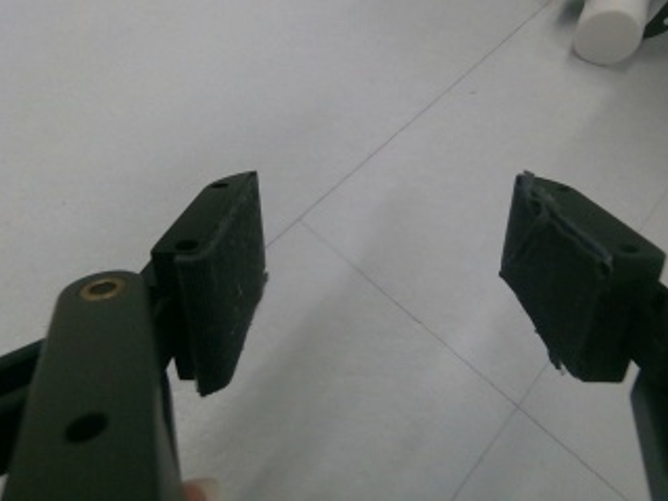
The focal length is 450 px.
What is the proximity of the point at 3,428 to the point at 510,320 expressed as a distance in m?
0.13

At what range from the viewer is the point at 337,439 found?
0.421ft

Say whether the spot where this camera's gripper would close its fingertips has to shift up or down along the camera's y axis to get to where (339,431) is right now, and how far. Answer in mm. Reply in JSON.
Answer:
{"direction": "down", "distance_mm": 56}

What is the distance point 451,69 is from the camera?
0.636 feet

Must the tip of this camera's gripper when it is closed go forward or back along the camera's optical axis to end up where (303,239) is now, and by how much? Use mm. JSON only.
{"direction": "forward", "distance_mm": 50}

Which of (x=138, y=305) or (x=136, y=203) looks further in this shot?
(x=136, y=203)

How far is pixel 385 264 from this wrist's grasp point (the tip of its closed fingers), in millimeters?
47

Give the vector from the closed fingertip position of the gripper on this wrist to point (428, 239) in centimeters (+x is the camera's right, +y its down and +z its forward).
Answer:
(2.4, 0.1, 5.0)

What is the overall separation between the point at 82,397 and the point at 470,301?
0.385ft

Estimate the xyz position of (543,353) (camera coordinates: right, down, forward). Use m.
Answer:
(0.066, 0.033, 0.139)

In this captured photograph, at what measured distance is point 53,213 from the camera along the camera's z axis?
161 millimetres

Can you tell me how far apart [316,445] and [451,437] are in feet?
0.13

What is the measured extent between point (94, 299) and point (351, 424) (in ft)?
0.27

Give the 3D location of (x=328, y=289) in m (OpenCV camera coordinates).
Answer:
(-0.002, 0.013, 0.149)

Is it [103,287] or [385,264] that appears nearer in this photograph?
[103,287]

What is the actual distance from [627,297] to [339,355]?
0.08m

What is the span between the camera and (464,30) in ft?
0.67

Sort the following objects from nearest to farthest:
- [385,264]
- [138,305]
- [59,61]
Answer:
1. [138,305]
2. [385,264]
3. [59,61]

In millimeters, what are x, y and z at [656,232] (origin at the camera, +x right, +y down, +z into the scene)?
(118, -6, 159)

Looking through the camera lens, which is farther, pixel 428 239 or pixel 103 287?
pixel 428 239

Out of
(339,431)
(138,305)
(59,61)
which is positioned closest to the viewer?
(138,305)

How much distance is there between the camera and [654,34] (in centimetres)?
19.2

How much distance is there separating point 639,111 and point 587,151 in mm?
36

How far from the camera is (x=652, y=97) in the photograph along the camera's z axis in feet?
0.62

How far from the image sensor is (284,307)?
0.15m

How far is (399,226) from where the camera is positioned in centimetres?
15.9

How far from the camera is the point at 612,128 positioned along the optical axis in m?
0.18
